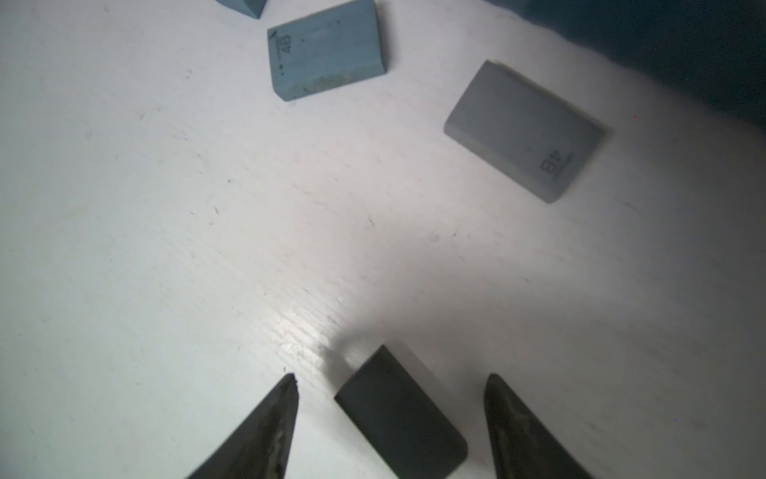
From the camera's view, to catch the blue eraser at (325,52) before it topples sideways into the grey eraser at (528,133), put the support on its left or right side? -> Right.
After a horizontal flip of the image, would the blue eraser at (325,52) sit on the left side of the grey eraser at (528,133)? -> No.
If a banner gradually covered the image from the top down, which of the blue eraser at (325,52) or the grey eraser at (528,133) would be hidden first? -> The blue eraser.
